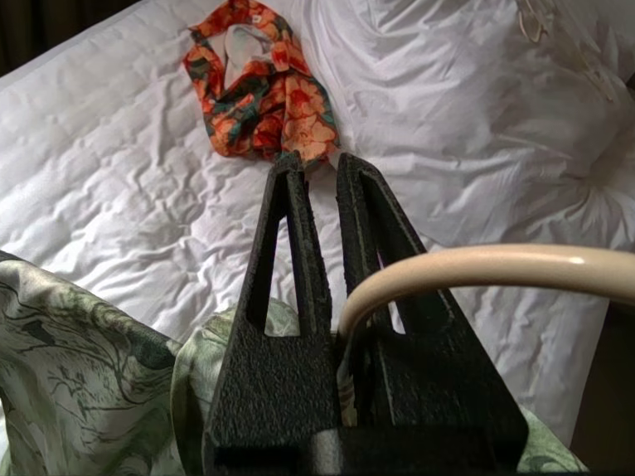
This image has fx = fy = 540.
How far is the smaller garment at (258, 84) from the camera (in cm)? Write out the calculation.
Real size: about 22.3 cm
Endpoints: (201, 104), (308, 68)
Size in the image = sqrt((308 - 201)^2 + (104 - 68)^2) = 113 px
Distance = focal length * real size / size in the image = 540 * 22.3 / 113 = 106.6 cm
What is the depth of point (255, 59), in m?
1.019
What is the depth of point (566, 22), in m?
1.061
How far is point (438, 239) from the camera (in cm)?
100.8
